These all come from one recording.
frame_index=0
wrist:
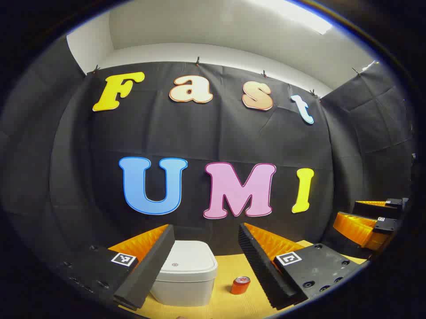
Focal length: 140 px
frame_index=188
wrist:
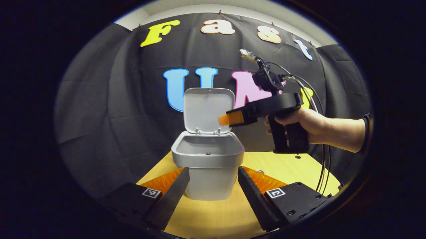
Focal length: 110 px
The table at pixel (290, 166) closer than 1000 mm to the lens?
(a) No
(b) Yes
b
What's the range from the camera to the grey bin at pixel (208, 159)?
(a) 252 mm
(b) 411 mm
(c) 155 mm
a
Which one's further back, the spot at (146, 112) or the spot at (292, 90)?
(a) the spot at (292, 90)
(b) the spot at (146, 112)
b
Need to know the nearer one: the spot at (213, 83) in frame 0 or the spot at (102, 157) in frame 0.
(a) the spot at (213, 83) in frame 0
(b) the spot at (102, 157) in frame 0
b
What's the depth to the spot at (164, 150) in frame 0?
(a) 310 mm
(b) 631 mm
b
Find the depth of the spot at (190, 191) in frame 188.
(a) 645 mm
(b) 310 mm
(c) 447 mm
b
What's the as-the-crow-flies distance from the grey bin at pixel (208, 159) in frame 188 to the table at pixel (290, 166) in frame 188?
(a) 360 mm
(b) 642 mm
b
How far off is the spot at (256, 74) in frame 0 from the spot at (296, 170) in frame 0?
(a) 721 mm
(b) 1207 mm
a
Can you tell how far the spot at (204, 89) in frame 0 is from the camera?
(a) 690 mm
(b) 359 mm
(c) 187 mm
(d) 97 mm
a
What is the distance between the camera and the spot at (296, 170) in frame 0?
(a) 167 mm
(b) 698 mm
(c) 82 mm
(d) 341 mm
b
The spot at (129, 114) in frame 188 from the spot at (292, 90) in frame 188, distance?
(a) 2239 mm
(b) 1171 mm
b
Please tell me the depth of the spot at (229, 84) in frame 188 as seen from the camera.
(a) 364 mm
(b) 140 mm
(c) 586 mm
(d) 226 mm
c
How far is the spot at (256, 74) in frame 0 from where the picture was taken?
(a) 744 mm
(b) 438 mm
a
